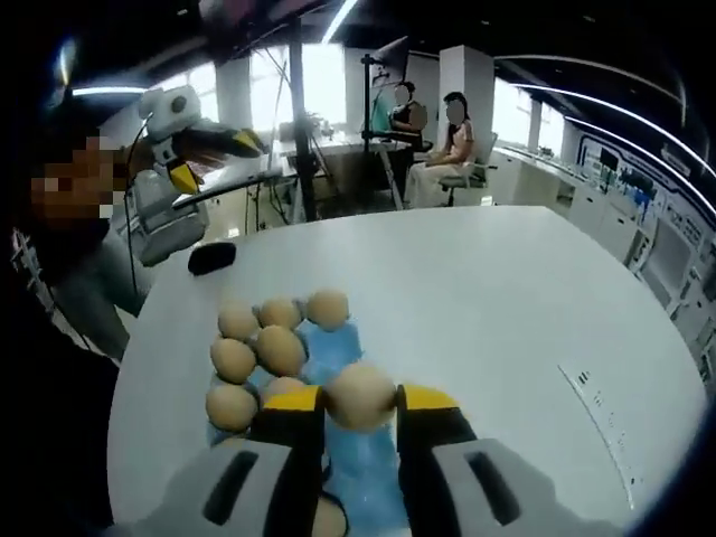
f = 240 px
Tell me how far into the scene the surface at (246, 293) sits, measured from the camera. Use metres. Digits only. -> 0.308
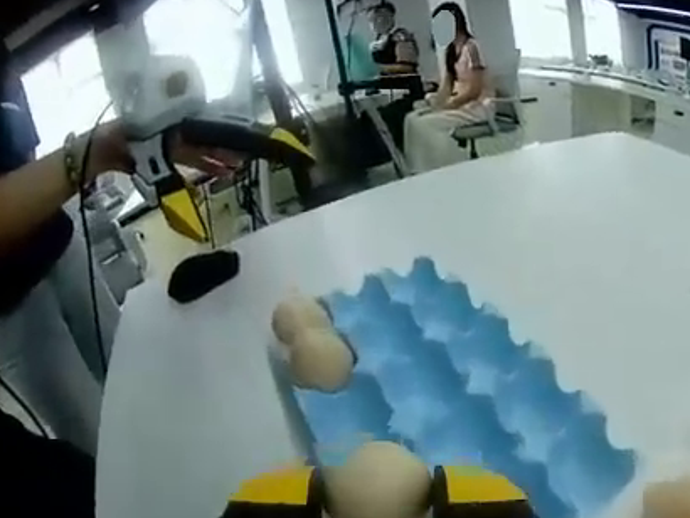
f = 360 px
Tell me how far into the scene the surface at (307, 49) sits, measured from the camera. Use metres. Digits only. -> 3.740
